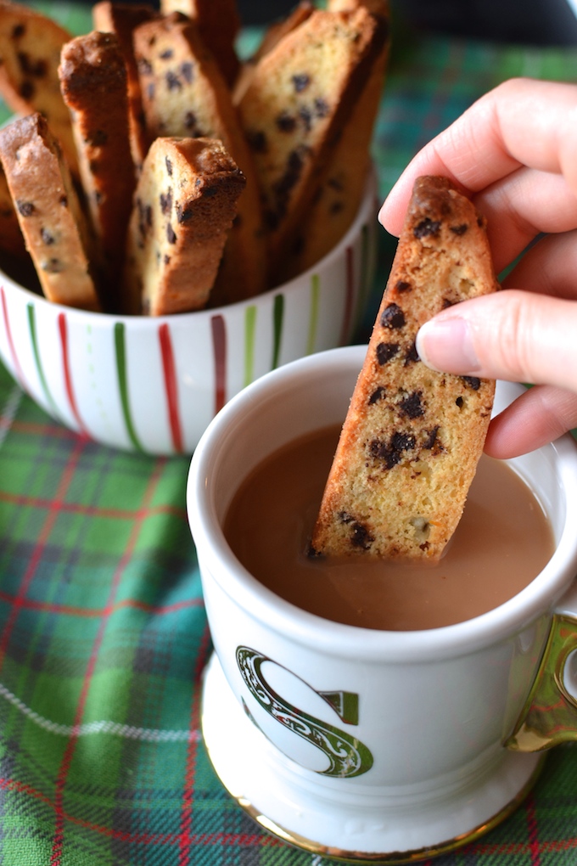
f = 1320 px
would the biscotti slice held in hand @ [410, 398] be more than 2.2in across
no
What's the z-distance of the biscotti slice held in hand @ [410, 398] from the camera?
~12.3in
